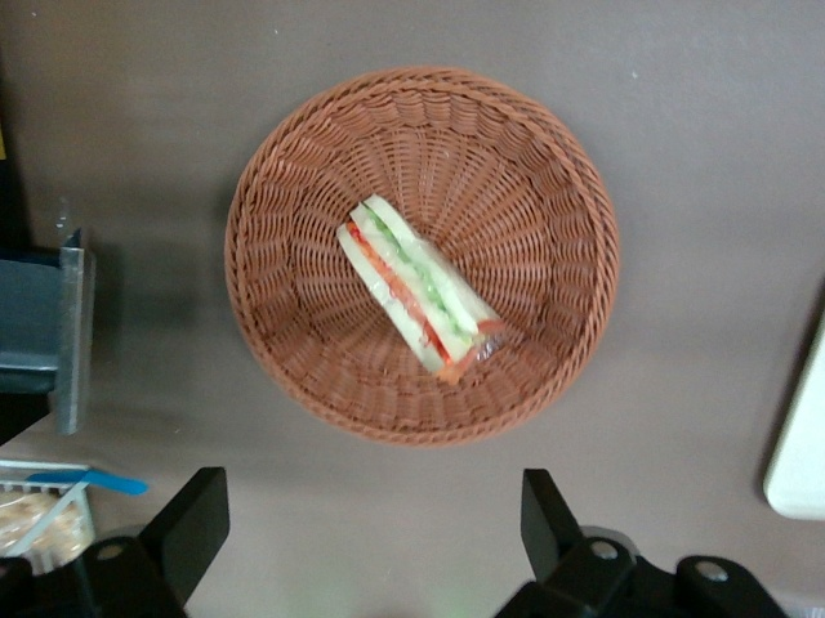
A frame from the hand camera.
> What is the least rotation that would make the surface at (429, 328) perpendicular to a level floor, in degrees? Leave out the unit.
47
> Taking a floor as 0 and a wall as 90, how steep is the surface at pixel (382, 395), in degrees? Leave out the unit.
57
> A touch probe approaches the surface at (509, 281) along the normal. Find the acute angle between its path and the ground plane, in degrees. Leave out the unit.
83
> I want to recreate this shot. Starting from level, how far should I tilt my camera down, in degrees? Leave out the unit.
69
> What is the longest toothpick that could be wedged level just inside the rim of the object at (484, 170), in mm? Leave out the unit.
275
